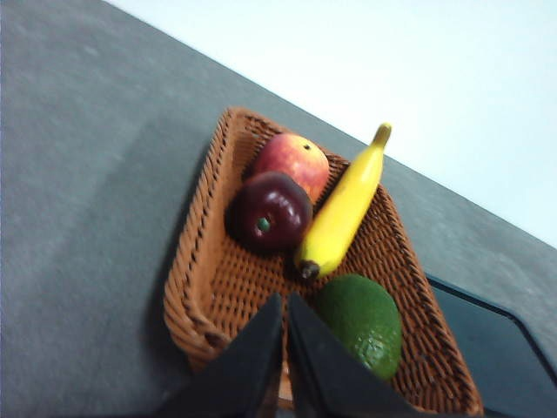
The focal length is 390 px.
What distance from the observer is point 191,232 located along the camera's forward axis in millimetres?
217

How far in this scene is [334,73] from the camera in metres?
0.687

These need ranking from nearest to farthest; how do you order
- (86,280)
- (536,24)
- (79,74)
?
(86,280) < (79,74) < (536,24)

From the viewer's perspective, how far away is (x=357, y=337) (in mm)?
237

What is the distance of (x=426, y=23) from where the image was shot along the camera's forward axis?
0.647 meters

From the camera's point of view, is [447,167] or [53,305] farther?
[447,167]

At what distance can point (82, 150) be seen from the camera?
31.6 cm

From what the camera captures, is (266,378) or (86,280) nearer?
(266,378)

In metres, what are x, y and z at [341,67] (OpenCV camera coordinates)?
(0.097, -0.245, 0.682)

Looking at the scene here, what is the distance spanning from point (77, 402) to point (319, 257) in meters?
0.172

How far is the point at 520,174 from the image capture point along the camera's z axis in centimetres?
82.4

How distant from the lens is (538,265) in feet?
2.471

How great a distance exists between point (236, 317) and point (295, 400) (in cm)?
15.3

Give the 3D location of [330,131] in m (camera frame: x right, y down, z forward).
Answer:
(0.080, -0.138, 0.702)

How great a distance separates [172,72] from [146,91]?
95 millimetres

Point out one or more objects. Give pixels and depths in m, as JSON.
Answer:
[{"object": "avocado", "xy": [361, 323], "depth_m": 0.242}, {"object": "red apple", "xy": [293, 160], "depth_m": 0.339}, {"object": "wicker basket", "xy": [196, 288], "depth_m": 0.191}, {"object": "dark maroon round fruit", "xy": [271, 212], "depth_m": 0.289}, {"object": "yellow banana", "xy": [341, 213], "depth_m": 0.346}]

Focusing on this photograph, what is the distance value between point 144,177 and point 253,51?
410 mm

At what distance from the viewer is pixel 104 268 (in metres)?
0.244
